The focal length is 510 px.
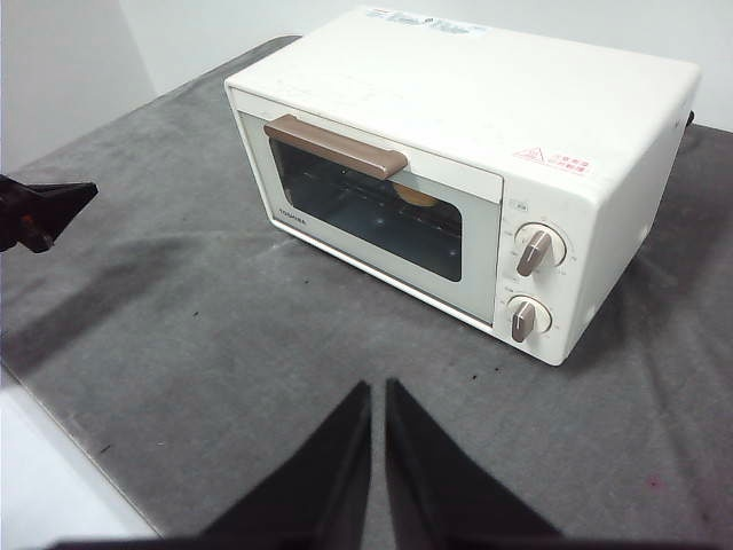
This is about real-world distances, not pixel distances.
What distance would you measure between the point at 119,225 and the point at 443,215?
0.45 meters

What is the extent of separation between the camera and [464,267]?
0.44 m

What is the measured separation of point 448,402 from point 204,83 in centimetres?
77.9

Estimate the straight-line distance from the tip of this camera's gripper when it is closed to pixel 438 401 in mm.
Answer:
347

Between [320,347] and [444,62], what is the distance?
0.29m

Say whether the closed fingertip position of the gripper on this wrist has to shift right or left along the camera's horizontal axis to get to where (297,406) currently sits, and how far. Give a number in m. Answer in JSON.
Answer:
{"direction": "left", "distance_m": 0.072}

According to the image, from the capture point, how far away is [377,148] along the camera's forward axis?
404 millimetres

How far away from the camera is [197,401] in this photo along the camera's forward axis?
47.7 cm

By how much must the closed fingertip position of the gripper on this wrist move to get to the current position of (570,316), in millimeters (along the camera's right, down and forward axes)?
(146, 3, 266)

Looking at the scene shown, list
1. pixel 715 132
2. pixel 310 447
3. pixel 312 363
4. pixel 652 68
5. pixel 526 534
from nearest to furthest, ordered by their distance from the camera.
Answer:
pixel 526 534 → pixel 310 447 → pixel 652 68 → pixel 312 363 → pixel 715 132

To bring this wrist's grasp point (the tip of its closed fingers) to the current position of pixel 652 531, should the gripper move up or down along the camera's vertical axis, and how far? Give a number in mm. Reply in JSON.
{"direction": "down", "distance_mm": 153}

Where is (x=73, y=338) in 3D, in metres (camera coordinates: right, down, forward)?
(-0.316, 0.068, 0.543)

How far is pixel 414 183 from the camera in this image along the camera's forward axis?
409 millimetres

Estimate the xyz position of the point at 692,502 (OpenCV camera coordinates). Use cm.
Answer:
(23.1, 16.8, 37.8)

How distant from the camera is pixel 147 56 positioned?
4.668ft

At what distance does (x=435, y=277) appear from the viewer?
47.8 cm

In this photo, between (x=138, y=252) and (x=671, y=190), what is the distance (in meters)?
0.65

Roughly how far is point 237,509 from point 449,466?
0.03 meters

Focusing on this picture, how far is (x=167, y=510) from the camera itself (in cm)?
40.9

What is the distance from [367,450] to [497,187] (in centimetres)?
27.9

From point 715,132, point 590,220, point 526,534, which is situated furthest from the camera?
point 715,132

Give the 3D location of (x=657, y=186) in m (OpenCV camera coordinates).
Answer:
(0.244, -0.076, 0.450)

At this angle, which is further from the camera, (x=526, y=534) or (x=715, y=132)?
(x=715, y=132)

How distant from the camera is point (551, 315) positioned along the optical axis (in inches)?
15.74

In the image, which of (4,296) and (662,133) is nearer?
(662,133)

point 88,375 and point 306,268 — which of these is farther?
point 306,268

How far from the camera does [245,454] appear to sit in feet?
1.43
